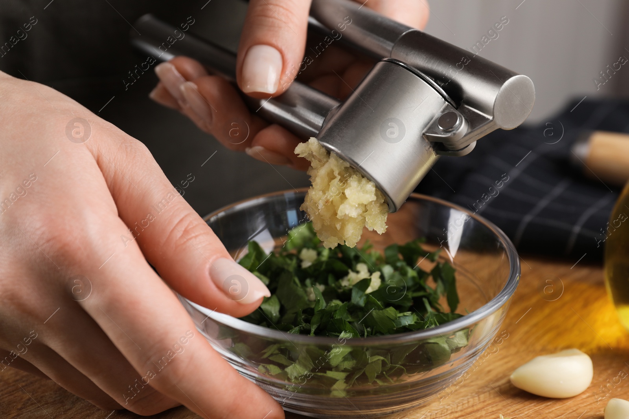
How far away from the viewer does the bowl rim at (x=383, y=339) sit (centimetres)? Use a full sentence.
The distance between the lens and the bowl rim at (x=383, y=339) is 24.9 cm.
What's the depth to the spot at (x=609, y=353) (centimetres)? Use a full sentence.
Measured from the camera, the spot at (x=609, y=353) is 32.9 cm away.
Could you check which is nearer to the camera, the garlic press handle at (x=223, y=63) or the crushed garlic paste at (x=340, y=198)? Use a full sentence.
Comparing the garlic press handle at (x=223, y=63) and the crushed garlic paste at (x=340, y=198), the smaller distance from the camera belongs to the crushed garlic paste.
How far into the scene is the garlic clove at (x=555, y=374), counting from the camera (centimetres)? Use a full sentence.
The camera sees the garlic clove at (x=555, y=374) at a depth of 29.6 cm.
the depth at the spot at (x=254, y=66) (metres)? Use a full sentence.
Relative to the camera, the spot at (x=254, y=66) sits at a depth of 0.314 m.
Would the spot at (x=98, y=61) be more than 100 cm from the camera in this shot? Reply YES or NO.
NO
